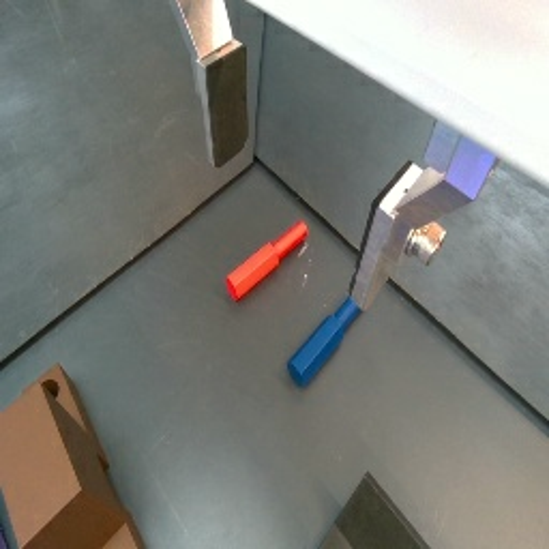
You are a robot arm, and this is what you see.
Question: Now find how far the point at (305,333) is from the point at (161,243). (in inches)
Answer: approx 7.0 inches

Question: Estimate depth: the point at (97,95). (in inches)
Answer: The camera is 13.1 inches from the point at (97,95).

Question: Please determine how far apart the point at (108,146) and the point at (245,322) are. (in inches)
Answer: It's about 7.6 inches.

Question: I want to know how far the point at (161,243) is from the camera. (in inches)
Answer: 14.9 inches or so.

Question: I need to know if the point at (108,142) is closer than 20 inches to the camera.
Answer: yes

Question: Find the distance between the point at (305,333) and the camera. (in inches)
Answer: 12.8 inches from the camera.

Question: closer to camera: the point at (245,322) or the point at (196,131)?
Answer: The point at (245,322) is closer to the camera.

